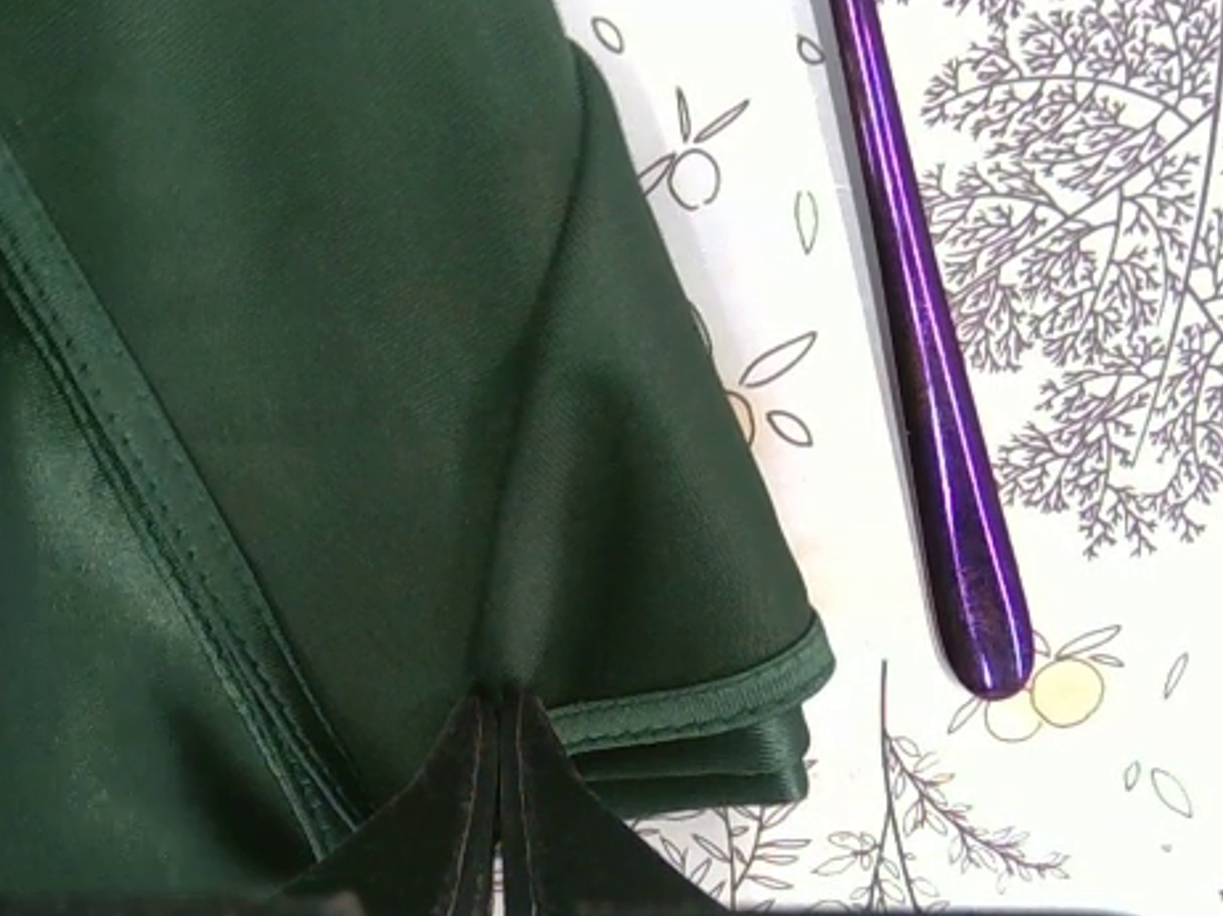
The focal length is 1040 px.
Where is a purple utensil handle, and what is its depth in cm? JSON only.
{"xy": [978, 602], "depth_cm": 14.0}
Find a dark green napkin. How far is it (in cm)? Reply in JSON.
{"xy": [189, 385], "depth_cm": 14.3}
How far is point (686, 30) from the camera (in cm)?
12.5
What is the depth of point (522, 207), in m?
0.130
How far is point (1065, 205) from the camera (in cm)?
12.5
